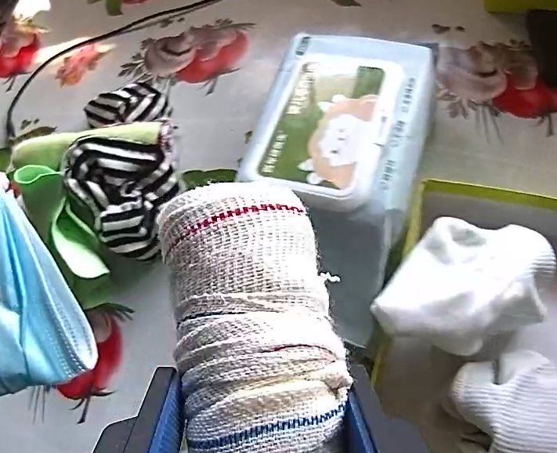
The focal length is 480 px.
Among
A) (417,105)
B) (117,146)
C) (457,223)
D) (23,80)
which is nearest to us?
(457,223)

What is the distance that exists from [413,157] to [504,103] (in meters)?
0.11

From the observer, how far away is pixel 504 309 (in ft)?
0.59

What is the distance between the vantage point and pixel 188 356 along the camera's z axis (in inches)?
4.31

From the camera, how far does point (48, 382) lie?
17.4cm

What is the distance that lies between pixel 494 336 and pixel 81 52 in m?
0.45

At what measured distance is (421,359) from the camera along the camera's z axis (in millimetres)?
216

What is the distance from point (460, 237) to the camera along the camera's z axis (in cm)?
21.6

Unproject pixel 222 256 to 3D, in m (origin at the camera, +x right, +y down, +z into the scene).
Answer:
(-0.013, 0.007, 0.114)

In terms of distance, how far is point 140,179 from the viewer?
11.42 inches

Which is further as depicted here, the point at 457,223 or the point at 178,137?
the point at 178,137

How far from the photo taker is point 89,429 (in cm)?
27.0

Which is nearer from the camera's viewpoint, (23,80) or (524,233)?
(524,233)

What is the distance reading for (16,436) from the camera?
0.922 feet

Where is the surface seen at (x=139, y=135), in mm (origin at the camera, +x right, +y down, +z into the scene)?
(-88, -58, 295)

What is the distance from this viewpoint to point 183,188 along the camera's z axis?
32.7 centimetres

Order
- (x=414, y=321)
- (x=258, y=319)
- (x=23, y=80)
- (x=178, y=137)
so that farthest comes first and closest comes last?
(x=23, y=80) > (x=178, y=137) > (x=414, y=321) > (x=258, y=319)

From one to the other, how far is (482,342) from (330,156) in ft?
0.36

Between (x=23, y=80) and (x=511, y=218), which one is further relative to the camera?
(x=23, y=80)

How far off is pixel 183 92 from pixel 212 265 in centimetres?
28.7

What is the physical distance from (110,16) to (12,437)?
1.359 ft

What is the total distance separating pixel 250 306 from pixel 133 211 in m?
0.19

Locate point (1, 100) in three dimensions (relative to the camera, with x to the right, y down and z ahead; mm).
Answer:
(-288, -137, 436)
